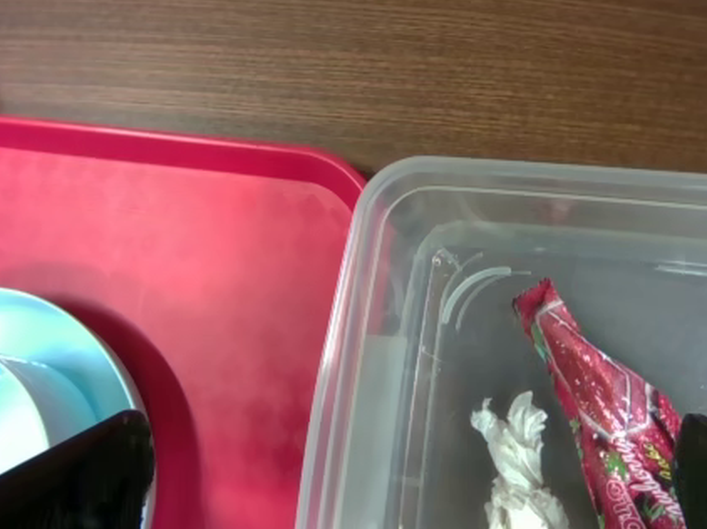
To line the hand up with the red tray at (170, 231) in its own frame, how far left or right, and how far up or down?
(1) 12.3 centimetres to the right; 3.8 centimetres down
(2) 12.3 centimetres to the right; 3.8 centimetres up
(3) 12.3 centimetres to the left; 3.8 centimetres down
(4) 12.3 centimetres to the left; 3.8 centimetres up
3
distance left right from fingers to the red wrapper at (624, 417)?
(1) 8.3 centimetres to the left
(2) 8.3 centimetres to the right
2
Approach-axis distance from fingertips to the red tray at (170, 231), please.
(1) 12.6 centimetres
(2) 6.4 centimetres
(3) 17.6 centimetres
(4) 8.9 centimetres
3
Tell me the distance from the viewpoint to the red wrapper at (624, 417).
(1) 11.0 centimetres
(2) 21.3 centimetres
2
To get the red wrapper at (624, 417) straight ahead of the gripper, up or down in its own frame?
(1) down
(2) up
1
